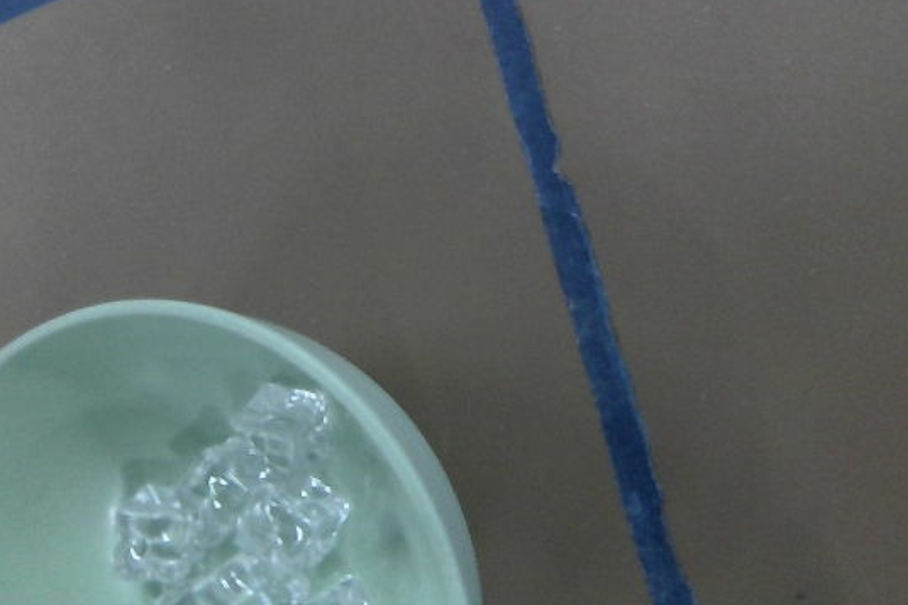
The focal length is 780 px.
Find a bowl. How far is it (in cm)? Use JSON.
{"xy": [107, 397], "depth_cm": 19.2}
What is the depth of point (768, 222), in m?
0.182
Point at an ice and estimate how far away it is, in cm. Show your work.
Location: (156, 529)
Opposite edges: (117, 533), (195, 533)
Span in the image = 195 - 117 = 78 px
True span ≈ 2.1 cm
Distance from the camera = focal length · true span / span in the image = 780 · 2.1 / 78 = 21.0 cm
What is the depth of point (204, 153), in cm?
22.2
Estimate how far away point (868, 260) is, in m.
0.176
